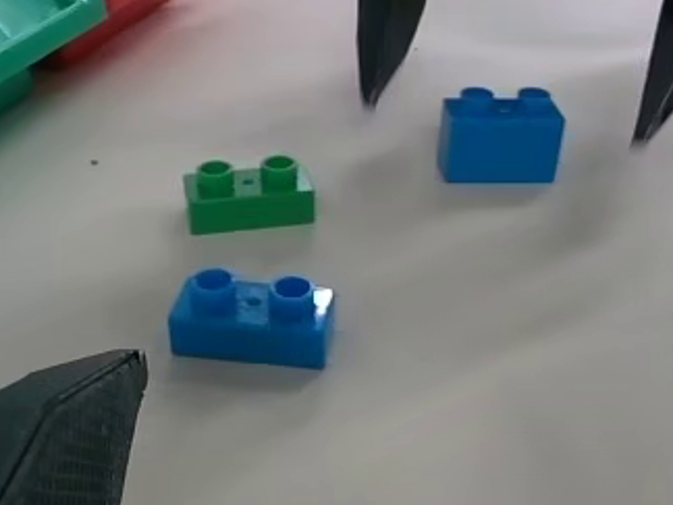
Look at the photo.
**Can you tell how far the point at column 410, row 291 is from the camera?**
7.6 in.

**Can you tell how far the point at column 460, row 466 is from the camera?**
5.7 in.

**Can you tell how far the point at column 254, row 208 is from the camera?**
8.5 in.

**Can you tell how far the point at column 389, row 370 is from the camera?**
6.6 in.

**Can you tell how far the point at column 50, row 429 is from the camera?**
2.8 in.

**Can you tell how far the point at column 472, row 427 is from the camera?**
6.1 in.

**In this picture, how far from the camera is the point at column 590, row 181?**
9.4 in.

